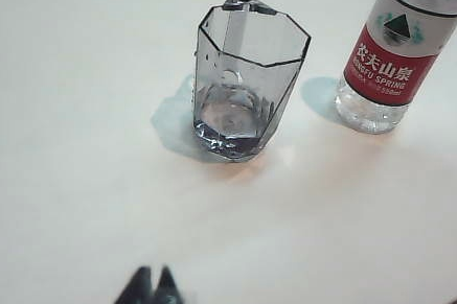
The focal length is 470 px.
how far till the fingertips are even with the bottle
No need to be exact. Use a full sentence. Measured along the approach axis, the fingertips are short of the bottle by 0.28 m.
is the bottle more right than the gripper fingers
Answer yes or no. Yes
